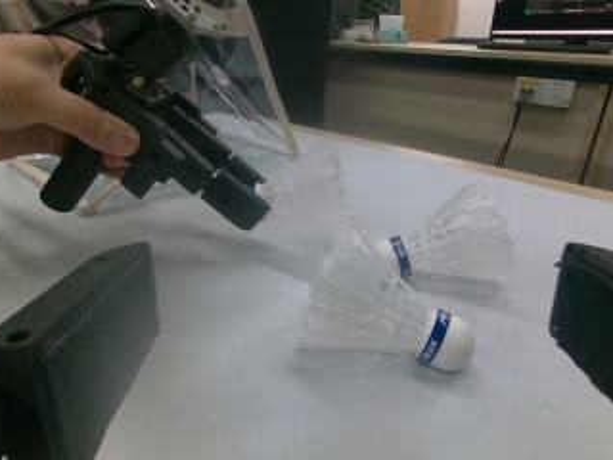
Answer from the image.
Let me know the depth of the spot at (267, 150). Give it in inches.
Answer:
20 inches
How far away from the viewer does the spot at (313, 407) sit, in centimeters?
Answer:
18 centimeters
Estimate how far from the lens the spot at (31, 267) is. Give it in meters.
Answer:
0.28 meters
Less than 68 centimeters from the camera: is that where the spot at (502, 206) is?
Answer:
yes
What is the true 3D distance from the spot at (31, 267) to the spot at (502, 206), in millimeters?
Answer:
372 millimeters
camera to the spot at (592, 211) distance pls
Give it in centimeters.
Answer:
36 centimeters
